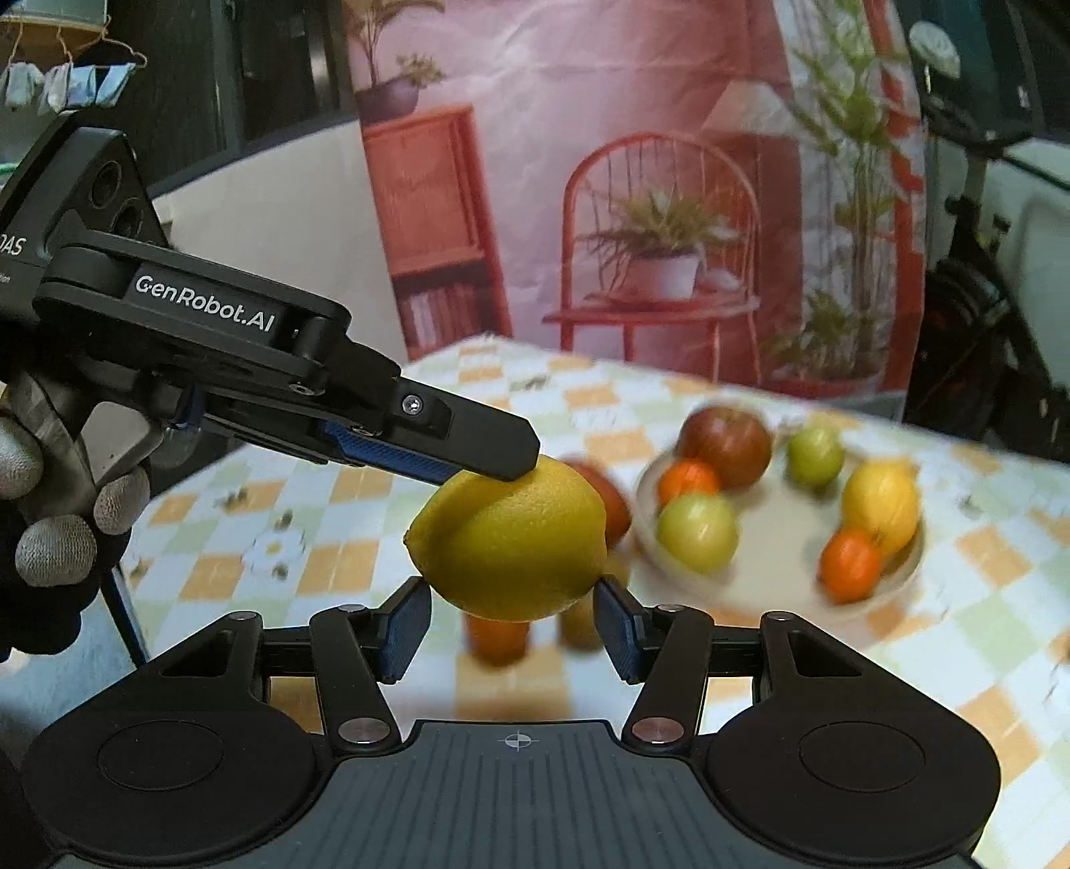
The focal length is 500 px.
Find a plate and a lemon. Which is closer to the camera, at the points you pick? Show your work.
Plate: pixel (786, 523), depth ≈ 28.9 cm
Lemon: pixel (518, 550), depth ≈ 13.0 cm
Comparison: 13.0 < 28.9
Closer to the camera: lemon
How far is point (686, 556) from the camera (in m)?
0.251
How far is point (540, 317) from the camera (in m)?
0.937
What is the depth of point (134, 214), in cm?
12.7
